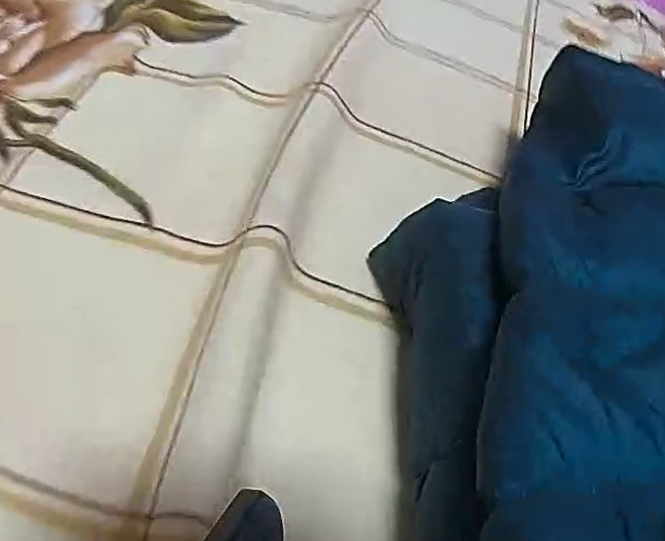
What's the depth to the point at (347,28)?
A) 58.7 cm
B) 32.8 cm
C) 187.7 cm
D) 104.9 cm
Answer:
B
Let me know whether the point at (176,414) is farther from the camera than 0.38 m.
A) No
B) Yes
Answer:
A
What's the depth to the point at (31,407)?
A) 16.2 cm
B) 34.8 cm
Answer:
A
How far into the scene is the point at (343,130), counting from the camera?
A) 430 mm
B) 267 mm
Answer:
B
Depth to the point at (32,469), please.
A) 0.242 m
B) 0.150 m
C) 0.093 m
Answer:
B
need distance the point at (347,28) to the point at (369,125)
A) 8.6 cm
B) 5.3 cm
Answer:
A
